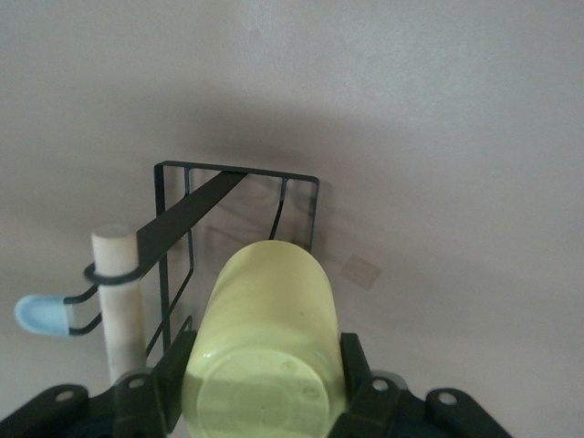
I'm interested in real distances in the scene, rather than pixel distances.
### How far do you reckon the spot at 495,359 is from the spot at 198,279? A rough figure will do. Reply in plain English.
Straight line: 0.28 metres.

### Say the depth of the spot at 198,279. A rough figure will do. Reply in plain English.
Estimated at 0.32 metres.

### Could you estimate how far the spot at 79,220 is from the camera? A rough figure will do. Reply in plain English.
It's 0.31 metres away.

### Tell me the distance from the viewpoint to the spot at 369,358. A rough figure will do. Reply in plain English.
Depth: 0.33 metres.

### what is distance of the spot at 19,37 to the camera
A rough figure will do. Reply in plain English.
The camera is 0.27 metres from the spot at 19,37.

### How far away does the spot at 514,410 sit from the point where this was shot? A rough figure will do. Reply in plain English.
The camera is 0.33 metres from the spot at 514,410.

